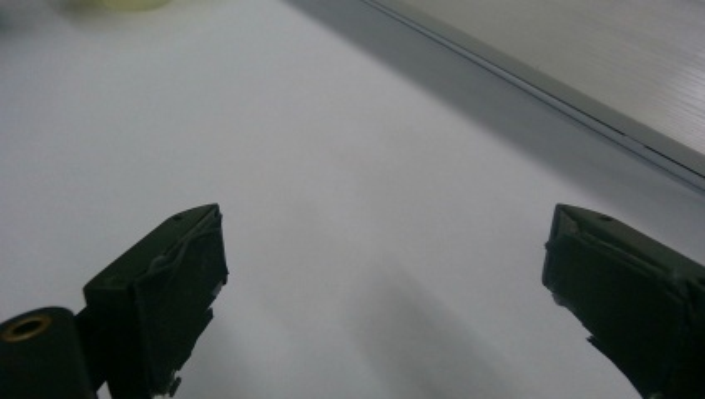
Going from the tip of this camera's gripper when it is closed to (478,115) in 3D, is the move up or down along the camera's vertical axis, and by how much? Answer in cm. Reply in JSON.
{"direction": "up", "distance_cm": 5.3}

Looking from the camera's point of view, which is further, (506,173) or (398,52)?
(398,52)

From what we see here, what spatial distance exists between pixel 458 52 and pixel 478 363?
0.18 m

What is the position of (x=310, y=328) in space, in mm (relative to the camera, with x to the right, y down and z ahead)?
(-17, 51, 143)

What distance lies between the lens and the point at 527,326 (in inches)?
5.52

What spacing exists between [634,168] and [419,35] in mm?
149

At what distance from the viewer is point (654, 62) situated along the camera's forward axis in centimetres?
19.8

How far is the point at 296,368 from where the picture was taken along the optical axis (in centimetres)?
13.5

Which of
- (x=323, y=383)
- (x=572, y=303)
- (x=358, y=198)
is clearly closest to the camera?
(x=572, y=303)

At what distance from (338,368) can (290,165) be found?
100 millimetres

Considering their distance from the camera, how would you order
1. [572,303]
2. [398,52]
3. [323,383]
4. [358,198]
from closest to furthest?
[572,303] < [323,383] < [358,198] < [398,52]

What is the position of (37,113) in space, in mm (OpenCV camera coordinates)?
(-186, -51, 213)

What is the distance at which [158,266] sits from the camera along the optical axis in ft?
0.22

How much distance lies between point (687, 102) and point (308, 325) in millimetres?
214

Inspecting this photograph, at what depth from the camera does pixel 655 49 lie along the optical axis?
8.04 inches

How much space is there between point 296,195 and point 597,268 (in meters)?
0.13

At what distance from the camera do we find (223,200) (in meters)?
0.18

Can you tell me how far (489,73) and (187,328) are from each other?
0.21 metres

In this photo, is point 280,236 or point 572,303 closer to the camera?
point 572,303

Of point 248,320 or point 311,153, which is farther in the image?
point 311,153

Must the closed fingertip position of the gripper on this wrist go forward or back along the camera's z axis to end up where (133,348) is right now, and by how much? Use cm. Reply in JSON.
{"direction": "back", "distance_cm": 5.1}

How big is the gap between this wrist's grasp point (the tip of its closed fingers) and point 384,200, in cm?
6.2

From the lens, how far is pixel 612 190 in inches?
6.75

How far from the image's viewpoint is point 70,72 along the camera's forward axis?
23.3 centimetres

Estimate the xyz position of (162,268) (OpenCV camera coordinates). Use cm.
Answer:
(-3.5, 1.3, 6.6)

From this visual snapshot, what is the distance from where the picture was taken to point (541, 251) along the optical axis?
15.6cm

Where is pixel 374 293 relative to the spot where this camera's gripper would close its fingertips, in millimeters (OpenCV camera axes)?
(1, 33, 37)
